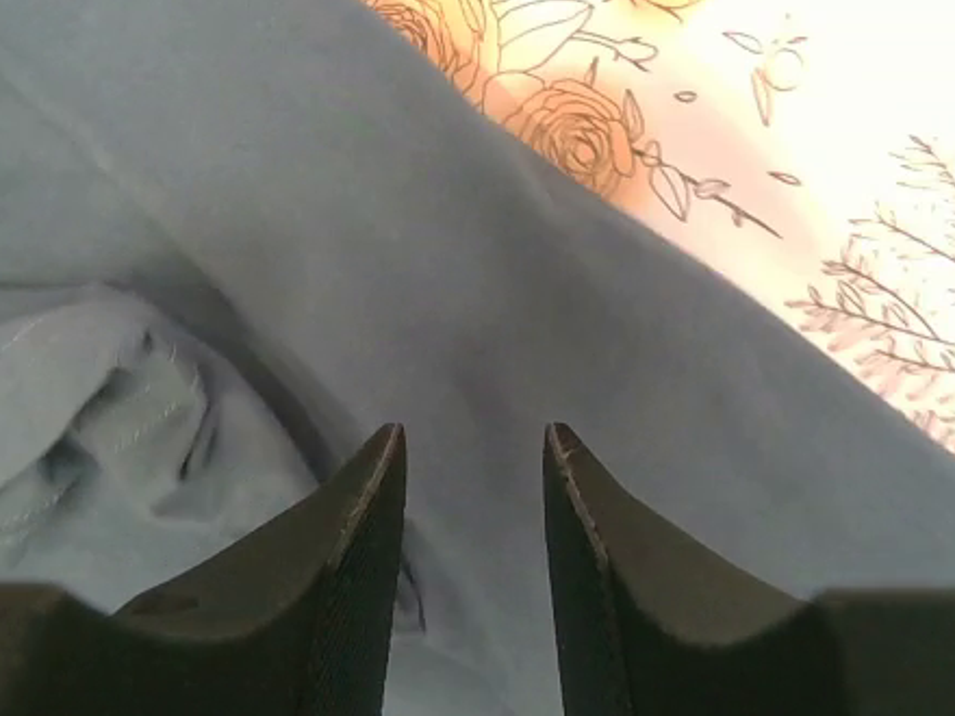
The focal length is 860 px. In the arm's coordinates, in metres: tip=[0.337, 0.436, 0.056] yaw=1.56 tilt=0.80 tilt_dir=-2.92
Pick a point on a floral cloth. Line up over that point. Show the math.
Floral cloth: pixel (854, 46)
Going straight down, the gripper lands at: (505, 412)
Offset right in the picture: about 0.065 m
Offset up in the picture: about 0.072 m
Picture right, in the arm's axes = (cos(yaw), sin(yaw)) = (cos(1.56), sin(1.56)) = (0.011, 1.000)
Picture up, in the arm's axes = (-sin(yaw), cos(yaw)) = (-1.000, 0.011)
Move = offset right * picture right + offset up * picture up = 0.065 * (0.011, 1.000) + 0.072 * (-1.000, 0.011) = (-0.071, 0.066) m
Goal = tip + move = (0.337, 0.436) + (-0.071, 0.066) = (0.266, 0.502) m
Length of the move = sqrt((-0.071)^2 + 0.066^2) = 0.097 m
Lined up before the move (within 0.02 m)? 0.097 >= 0.02, so no
